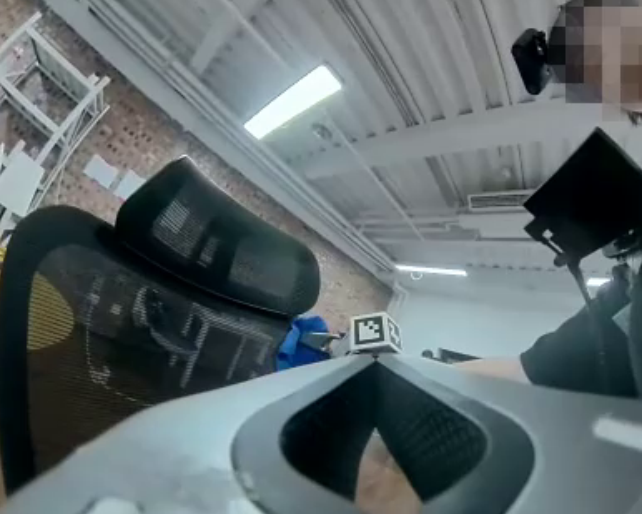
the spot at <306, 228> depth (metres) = 3.7
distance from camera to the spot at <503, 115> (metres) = 1.4
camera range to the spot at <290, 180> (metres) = 3.0
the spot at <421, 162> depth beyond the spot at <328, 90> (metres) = 0.9
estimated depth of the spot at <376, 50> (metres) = 1.5
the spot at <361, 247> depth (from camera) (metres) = 4.0
